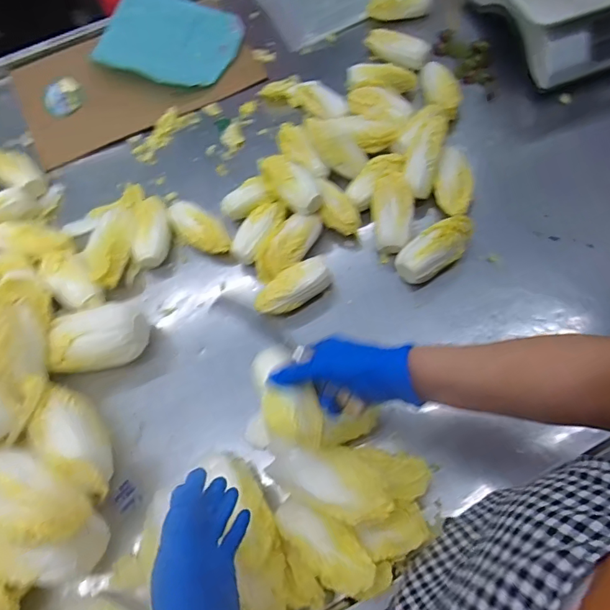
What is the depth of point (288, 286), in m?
0.620
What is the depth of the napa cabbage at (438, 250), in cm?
64.1
